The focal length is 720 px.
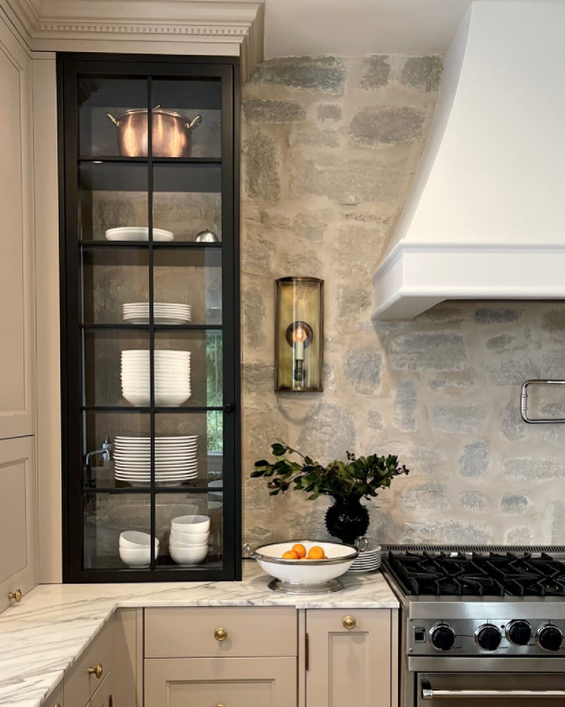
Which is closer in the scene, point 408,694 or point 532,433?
point 408,694

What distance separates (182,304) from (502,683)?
1.50m

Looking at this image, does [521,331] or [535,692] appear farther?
[521,331]

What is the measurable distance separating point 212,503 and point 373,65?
5.71 feet

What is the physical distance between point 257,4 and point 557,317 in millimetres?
1559

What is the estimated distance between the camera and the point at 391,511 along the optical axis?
2717 mm

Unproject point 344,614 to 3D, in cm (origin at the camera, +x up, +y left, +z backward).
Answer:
(-78, -19, -216)

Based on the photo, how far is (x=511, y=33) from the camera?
2.27m

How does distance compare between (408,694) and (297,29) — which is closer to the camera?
(408,694)

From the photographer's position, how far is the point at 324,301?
9.00 ft

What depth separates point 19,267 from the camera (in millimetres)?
2176

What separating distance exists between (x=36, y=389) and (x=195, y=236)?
0.71 meters

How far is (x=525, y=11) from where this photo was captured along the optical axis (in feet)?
7.44

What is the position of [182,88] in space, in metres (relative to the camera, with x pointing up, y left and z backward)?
(0.87, 0.33, -2.35)

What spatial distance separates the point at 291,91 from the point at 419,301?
1059mm

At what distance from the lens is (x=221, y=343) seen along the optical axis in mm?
2363

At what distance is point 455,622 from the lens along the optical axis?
82.0 inches

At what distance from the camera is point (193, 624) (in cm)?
215

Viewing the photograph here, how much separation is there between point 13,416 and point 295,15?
1577 millimetres

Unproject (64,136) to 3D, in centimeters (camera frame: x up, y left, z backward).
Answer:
(70, 70, -231)

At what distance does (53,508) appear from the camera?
91.3 inches
